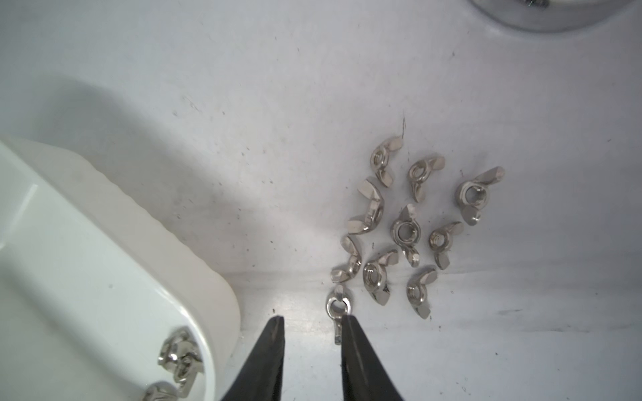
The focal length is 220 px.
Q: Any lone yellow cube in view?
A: Nope
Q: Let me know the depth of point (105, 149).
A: ~18.2 cm
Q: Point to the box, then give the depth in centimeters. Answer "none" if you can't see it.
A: (87, 260), 18.4 cm
